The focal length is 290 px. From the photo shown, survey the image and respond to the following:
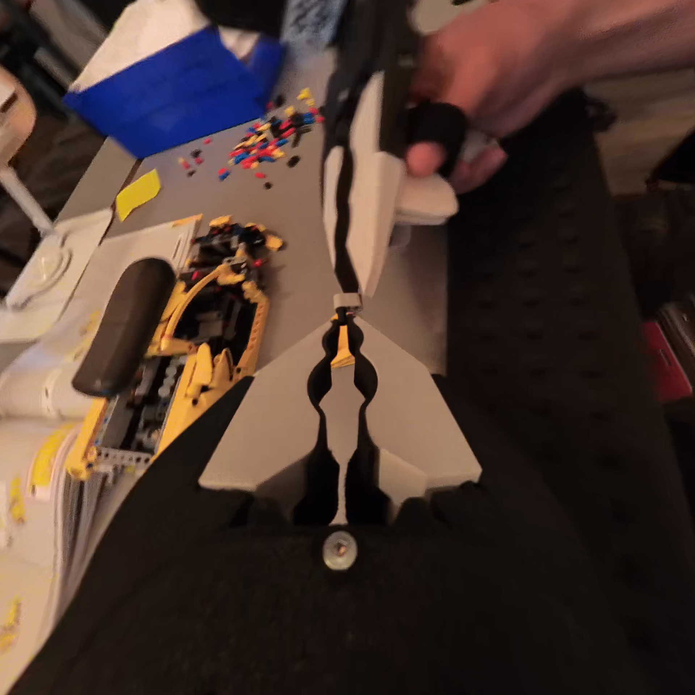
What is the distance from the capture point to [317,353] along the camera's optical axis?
10.6 cm

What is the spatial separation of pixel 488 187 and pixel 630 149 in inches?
47.42

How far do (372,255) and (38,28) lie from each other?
0.828m

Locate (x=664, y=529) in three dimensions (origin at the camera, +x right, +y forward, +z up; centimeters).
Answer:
(13.2, 12.1, -7.6)

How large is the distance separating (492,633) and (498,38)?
9.00 inches

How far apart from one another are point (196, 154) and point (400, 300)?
1.359ft

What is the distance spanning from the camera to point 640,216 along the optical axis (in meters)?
0.265

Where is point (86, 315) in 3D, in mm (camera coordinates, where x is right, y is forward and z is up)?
(-319, 356, 39)

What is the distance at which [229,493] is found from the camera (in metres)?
0.062

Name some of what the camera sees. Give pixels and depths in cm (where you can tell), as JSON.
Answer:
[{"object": "black mat", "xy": [545, 338], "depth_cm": 16.4}, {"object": "open booklet", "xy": [34, 470], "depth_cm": 23.6}, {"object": "half-built yellow model", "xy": [210, 338]}, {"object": "small grey connector", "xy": [348, 300], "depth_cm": 15.1}, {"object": "grey table", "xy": [406, 286], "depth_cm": 23.1}, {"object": "blue bin", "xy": [169, 101], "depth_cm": 40.3}]

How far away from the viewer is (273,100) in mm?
423

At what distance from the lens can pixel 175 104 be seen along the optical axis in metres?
0.406

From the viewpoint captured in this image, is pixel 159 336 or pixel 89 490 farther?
pixel 89 490

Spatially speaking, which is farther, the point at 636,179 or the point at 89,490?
the point at 636,179

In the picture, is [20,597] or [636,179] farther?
[636,179]

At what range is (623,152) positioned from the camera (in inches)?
37.26

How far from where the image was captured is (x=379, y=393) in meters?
0.089

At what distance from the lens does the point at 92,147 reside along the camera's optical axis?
2.485 metres
